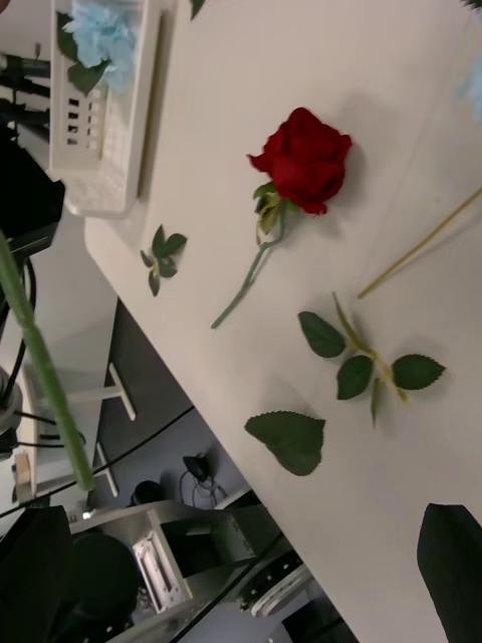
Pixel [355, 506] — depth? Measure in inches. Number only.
15.1
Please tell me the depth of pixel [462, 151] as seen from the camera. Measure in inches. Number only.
10.8
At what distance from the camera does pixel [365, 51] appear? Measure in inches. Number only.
13.1
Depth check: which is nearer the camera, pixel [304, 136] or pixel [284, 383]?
pixel [304, 136]
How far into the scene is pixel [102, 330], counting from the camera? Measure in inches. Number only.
125.1
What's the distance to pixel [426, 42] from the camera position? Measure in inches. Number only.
11.4
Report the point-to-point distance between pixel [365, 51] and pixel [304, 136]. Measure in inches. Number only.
3.6
